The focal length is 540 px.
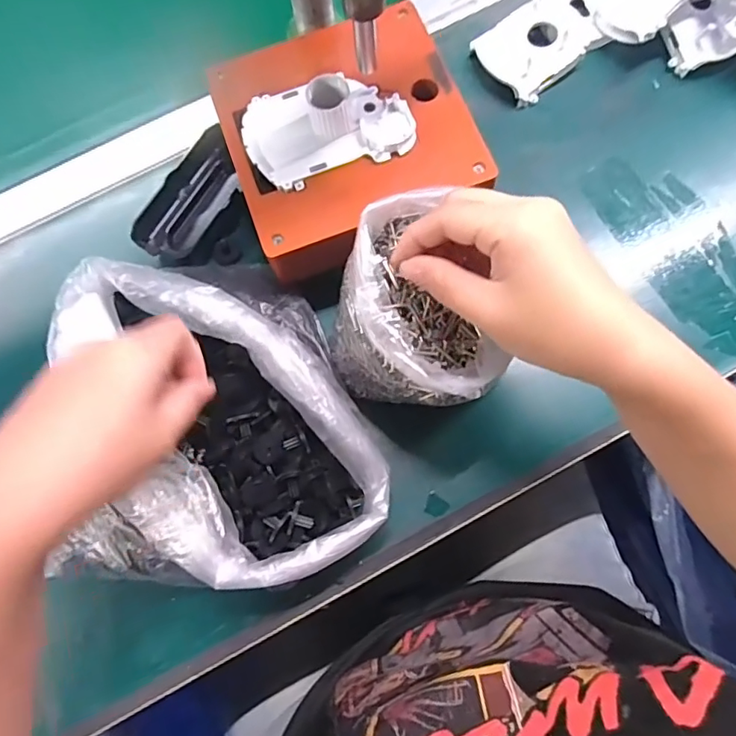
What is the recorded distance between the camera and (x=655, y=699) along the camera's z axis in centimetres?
20.1

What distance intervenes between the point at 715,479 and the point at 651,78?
325 millimetres

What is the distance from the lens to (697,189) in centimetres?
39.4

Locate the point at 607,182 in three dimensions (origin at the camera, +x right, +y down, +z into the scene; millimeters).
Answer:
(179, -138, 401)

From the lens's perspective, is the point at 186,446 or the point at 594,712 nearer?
the point at 594,712

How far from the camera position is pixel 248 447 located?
1.106 ft

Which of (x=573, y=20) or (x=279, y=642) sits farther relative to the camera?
(x=279, y=642)

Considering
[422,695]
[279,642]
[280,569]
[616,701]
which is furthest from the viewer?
[279,642]

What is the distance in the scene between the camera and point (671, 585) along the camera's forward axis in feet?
1.671

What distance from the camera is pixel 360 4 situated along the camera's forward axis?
26.4 cm

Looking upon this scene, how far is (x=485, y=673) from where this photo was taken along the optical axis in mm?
260

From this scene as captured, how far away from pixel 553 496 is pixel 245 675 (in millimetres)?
391

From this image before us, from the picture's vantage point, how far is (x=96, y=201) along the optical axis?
1.376ft

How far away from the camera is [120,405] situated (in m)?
0.223

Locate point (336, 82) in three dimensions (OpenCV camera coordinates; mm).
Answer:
(-19, -172, 323)

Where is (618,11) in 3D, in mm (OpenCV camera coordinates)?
(192, -273, 411)

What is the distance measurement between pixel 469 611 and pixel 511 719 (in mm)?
166

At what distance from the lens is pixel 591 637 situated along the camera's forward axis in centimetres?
29.1

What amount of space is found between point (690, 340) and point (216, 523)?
329 mm

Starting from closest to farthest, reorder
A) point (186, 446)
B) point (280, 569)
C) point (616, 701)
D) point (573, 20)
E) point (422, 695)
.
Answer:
point (616, 701) < point (422, 695) < point (280, 569) < point (186, 446) < point (573, 20)

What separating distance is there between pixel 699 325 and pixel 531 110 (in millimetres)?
204

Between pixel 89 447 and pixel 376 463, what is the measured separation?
0.155 m

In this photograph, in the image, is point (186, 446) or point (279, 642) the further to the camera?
point (279, 642)
